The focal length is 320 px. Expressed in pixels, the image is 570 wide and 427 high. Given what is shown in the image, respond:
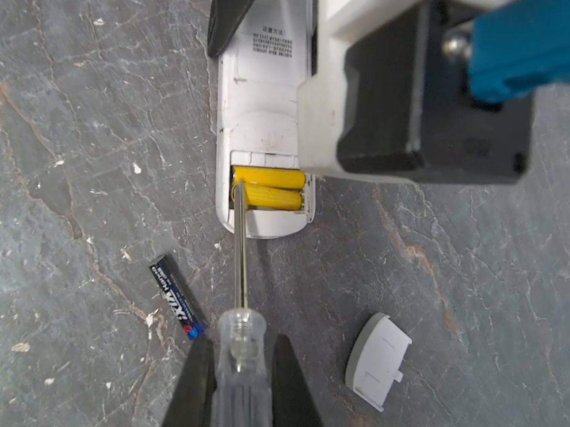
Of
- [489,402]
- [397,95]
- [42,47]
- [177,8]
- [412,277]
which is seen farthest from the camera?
[489,402]

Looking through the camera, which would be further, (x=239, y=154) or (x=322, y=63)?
(x=239, y=154)

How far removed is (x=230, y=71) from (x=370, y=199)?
126 mm

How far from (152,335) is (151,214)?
57mm

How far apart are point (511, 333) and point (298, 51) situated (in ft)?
0.942

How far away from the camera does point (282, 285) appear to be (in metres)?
0.198

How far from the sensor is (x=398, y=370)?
0.799 ft

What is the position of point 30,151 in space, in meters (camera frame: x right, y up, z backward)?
(-0.116, 0.026, -0.130)

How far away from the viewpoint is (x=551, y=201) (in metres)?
0.342

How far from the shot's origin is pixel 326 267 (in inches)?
8.40

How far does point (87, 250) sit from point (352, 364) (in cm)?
17.3

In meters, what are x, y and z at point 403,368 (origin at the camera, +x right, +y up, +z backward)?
(0.080, -0.100, -0.248)

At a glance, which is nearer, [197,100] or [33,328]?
[33,328]

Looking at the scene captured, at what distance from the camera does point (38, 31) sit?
0.129 metres

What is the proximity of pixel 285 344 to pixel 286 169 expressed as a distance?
0.108 m

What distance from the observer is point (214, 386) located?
7.8 cm

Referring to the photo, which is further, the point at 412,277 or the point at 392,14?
the point at 412,277

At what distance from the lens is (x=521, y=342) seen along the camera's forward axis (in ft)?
1.041

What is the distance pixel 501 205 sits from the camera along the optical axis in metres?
0.303

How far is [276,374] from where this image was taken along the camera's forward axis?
0.238 feet

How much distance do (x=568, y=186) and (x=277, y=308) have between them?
33.6cm

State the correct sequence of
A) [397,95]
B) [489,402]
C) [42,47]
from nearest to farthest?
1. [397,95]
2. [42,47]
3. [489,402]

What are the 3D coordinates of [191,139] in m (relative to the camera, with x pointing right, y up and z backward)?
(-0.052, 0.038, -0.167)
